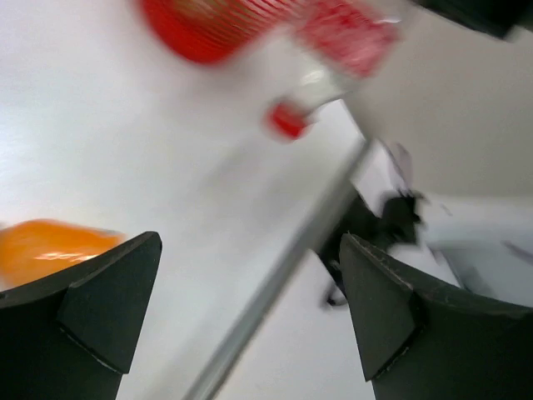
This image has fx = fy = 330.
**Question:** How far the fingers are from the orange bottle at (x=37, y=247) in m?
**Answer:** The fingertips are 0.20 meters from the orange bottle at (x=37, y=247).

